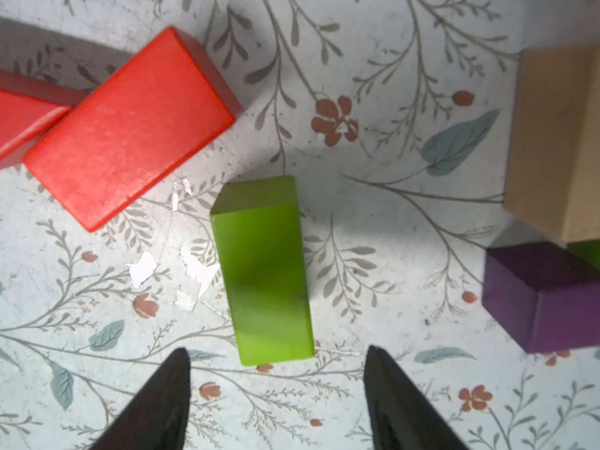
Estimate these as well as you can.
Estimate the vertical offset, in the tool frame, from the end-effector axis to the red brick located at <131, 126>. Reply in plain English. Around 6.5 centimeters up, I think.
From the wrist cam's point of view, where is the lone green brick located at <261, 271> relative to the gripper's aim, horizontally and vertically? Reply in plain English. Adjust 0.8 centimeters to the left and 2.0 centimeters up.
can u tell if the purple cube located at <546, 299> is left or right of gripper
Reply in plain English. I'd say right.
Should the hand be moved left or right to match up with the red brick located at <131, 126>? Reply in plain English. That's left.
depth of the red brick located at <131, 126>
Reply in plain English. It's roughly 8.8 centimeters from the lens.
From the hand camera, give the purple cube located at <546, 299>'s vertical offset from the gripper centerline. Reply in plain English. Moving 0.6 centimeters up aligns it.
